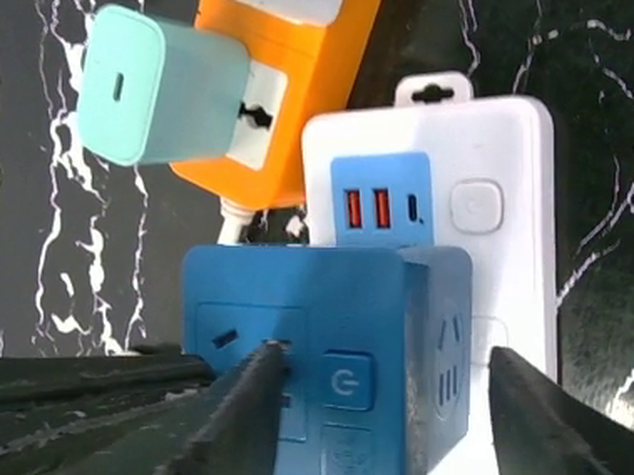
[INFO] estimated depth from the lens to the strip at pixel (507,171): 19 cm.
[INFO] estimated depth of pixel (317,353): 15 cm.
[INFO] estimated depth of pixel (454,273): 17 cm.
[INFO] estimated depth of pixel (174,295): 29 cm.
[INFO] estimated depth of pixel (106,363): 14 cm.
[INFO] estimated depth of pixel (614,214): 20 cm.
